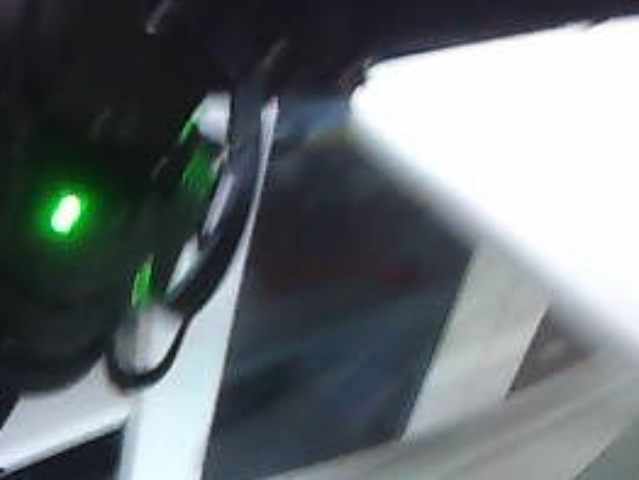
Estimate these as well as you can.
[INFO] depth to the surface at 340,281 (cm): 84.9
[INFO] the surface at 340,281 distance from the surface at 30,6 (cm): 61.8
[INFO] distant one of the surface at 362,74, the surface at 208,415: surface at 208,415
